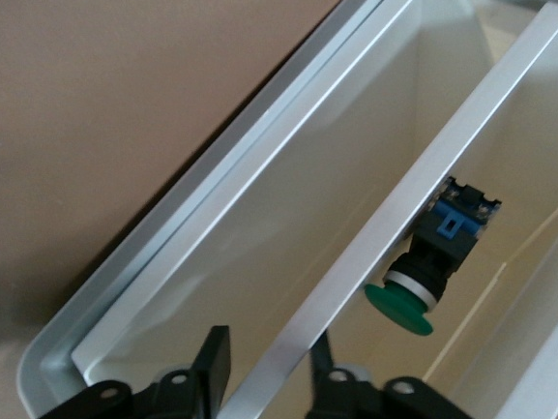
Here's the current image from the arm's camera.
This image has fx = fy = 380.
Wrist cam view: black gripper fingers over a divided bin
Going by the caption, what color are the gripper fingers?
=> Black
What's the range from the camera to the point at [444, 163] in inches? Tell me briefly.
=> Estimated at 6.0 in.
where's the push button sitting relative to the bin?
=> inside the bin, beside the divider
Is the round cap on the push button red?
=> No, the round cap is green.
